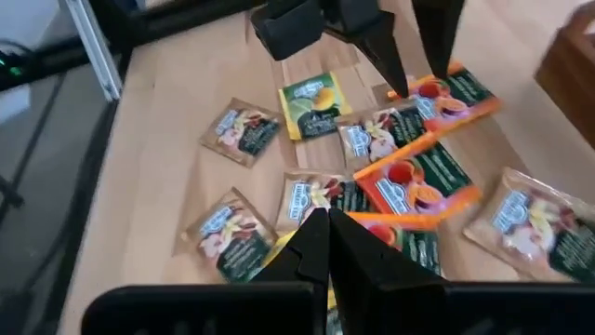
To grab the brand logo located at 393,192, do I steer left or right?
Hmm, right.
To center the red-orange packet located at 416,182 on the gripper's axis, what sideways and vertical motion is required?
The gripper should go 7.9cm right and 4.0cm down.
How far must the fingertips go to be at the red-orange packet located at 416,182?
It's 15.3cm.
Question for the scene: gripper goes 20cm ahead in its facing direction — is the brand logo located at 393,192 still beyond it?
No
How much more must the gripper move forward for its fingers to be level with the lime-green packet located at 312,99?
The lime-green packet located at 312,99 is 22.2cm ahead.
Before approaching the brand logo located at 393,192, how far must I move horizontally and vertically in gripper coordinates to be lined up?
The gripper should go 6.1cm right and 4.7cm down.
